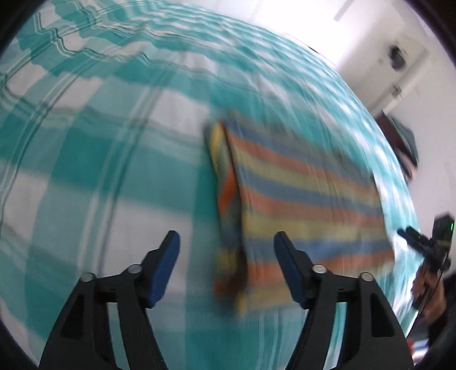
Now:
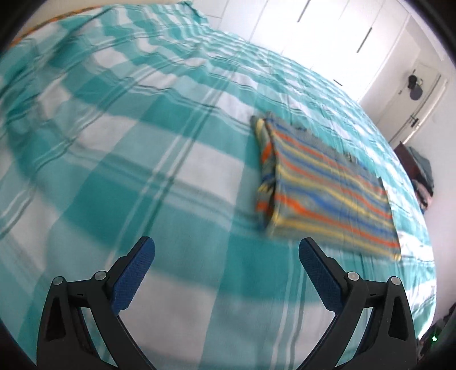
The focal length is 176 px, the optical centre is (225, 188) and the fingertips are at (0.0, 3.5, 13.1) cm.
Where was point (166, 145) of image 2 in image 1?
[83, 217]
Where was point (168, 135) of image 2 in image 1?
[82, 198]
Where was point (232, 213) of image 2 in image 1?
[183, 306]
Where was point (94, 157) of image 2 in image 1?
[21, 250]
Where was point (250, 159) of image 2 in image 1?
[202, 206]
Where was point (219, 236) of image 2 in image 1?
[172, 345]
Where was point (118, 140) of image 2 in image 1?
[34, 221]
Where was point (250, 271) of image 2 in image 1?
[216, 368]
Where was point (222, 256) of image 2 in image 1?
[181, 364]
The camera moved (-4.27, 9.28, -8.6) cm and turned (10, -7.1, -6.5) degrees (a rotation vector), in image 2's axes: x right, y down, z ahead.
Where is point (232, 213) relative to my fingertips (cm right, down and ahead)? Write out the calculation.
Same point in image 1: (183, 306)
Lens distortion: too large to triangulate
Depth by eye ≈ 19.2 cm
Right of the camera = (x - centre x) × depth / focal length = (232 - 225) × 19.2 / 176 = 0.8 cm
Down from the camera = (y - centre y) × depth / focal length = (213 - 188) × 19.2 / 176 = 2.7 cm
Offset = (right, down, depth) - fingertips = (0.8, 2.7, 19.2) - (0.0, 3.5, 13.1) = (0.8, -0.8, 6.1) cm
Is that point where the fingertips would close? no
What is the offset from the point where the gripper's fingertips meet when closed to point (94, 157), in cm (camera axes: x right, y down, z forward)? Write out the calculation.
Same point in image 1: (21, 250)
Lens distortion: too large to triangulate
Depth by eye ≈ 17.3 cm
Right of the camera ≈ -16.4 cm
Down from the camera ≈ -3.8 cm
Offset = (right, down, depth) - fingertips = (-16.4, -3.8, 17.3) - (0.0, 3.5, 13.1) = (-16.4, -7.3, 4.2) cm
Is that point where the fingertips would close? no
